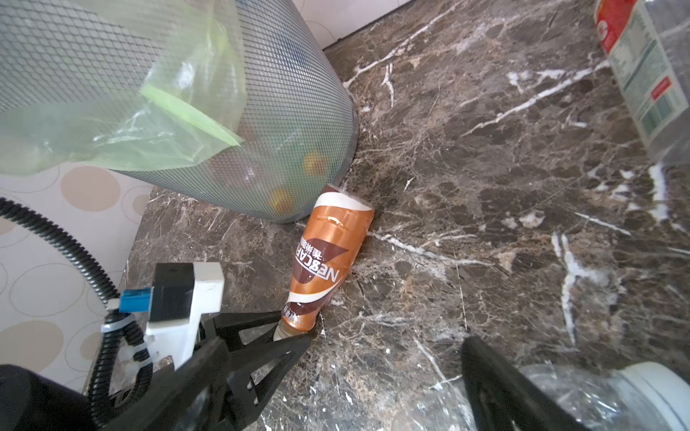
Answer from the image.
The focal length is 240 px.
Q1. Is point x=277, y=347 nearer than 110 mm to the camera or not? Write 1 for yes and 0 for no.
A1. 0

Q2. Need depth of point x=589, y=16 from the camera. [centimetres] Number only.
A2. 21.7

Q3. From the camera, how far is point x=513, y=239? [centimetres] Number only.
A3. 19.5

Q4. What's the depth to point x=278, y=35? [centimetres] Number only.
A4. 19.7

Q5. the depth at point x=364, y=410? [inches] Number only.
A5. 8.4

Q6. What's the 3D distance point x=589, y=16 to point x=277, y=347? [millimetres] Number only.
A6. 399

